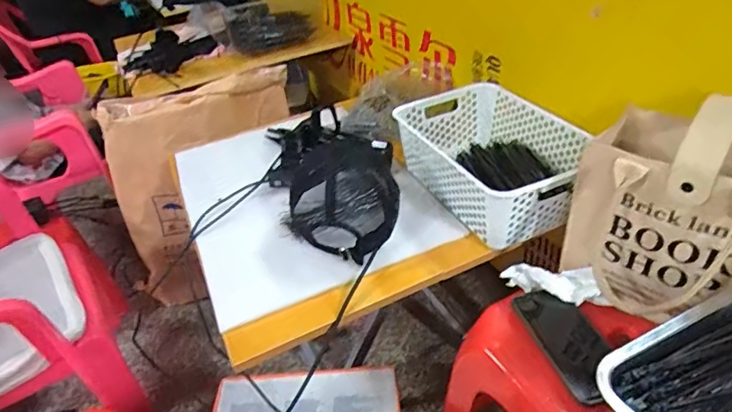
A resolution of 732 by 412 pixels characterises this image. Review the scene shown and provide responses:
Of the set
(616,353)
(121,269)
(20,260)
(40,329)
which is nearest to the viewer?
(616,353)

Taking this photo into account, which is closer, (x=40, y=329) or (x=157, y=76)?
(x=40, y=329)

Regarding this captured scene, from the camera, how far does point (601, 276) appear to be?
636 millimetres

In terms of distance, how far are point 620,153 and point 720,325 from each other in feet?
0.649

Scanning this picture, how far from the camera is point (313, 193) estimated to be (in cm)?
81.6

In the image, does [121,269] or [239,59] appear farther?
[121,269]

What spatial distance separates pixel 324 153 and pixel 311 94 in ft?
4.370

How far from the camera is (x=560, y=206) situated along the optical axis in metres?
0.680

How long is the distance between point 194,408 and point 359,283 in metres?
0.653

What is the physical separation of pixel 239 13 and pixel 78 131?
511 millimetres

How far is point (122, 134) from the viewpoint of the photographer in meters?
1.100

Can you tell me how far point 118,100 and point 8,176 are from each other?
43.4 centimetres

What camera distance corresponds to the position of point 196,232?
0.794 meters

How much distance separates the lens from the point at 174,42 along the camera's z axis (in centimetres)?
136.1

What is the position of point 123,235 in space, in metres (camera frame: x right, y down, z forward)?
(-0.791, 0.097, 1.613)

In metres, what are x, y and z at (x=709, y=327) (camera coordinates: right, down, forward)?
(0.339, 0.120, 0.488)

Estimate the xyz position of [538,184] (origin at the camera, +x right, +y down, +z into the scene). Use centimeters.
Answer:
(22.2, -2.8, 63.4)

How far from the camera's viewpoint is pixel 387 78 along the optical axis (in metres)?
1.084

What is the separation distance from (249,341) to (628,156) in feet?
1.621

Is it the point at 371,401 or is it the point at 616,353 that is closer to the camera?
the point at 616,353

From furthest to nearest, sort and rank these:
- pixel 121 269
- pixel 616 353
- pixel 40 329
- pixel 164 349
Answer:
pixel 121 269 > pixel 164 349 > pixel 40 329 > pixel 616 353

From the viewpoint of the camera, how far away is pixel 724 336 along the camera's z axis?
0.481m

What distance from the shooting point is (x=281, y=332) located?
0.632 metres
